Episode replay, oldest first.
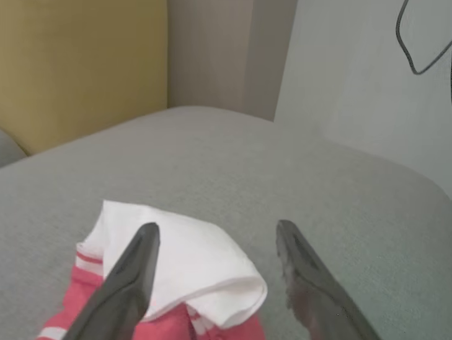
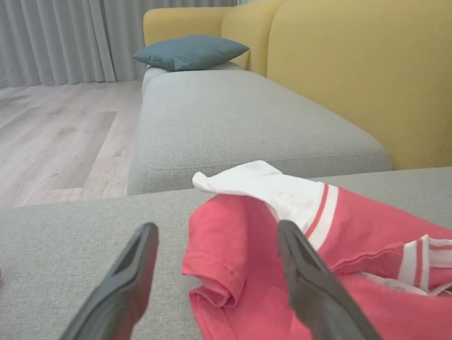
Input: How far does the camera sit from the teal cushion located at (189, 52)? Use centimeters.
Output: Measured from the camera, the teal cushion located at (189, 52) is 160.5 cm away.
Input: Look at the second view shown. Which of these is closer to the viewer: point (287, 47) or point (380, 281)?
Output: Measured from the camera, the closer of point (287, 47) and point (380, 281) is point (380, 281).
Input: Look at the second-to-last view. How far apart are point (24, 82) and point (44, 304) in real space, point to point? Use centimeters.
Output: Point (24, 82) and point (44, 304) are 42.8 cm apart.
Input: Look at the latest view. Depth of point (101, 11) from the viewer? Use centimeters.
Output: The camera sees point (101, 11) at a depth of 326.9 cm.
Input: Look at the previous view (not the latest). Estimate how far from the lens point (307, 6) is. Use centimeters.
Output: The depth of point (307, 6) is 76.7 cm.
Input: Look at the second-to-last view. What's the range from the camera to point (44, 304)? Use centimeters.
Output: The distance from the camera to point (44, 304) is 18.1 cm.
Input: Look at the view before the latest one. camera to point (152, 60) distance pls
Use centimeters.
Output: Measured from the camera, point (152, 60) is 65.8 cm away.
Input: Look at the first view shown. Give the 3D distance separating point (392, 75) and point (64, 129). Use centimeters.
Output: The segment joining point (392, 75) and point (64, 129) has a length of 71.5 cm.
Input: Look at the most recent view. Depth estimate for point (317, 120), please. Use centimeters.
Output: From the look of it, point (317, 120) is 76.2 cm from the camera.
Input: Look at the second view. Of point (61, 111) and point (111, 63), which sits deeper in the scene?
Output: Of point (61, 111) and point (111, 63), the more remote from the camera is point (111, 63).
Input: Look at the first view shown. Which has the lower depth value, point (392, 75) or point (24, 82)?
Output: Out of point (392, 75) and point (24, 82), closest to the camera is point (24, 82).
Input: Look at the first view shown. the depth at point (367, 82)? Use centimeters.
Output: The distance between the camera and point (367, 82) comes out to 76.4 cm.
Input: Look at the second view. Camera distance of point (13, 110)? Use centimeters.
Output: From the lens, point (13, 110) is about 237.0 cm away.
